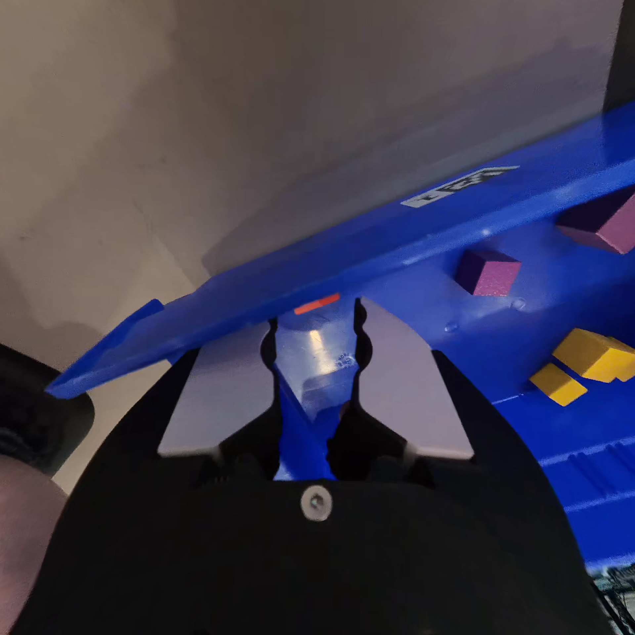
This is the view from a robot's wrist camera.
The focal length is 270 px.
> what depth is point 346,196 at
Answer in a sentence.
The camera sees point 346,196 at a depth of 5.6 in.
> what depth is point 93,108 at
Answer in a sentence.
Point 93,108 has a depth from the camera of 4.6 in.
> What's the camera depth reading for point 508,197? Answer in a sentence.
The distance from the camera to point 508,197 is 2.2 in.
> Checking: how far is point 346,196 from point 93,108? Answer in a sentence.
The direct distance between point 346,196 and point 93,108 works out to 4.7 in.
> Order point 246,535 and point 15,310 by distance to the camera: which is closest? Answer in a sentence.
Weighing point 246,535 against point 15,310 for camera distance, the nearer is point 246,535.
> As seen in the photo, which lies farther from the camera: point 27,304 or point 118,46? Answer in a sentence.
Between point 27,304 and point 118,46, the one lying at greater depth is point 27,304.
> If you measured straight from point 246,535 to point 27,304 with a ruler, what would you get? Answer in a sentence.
A string stretched from point 246,535 to point 27,304 would measure 8.1 in.
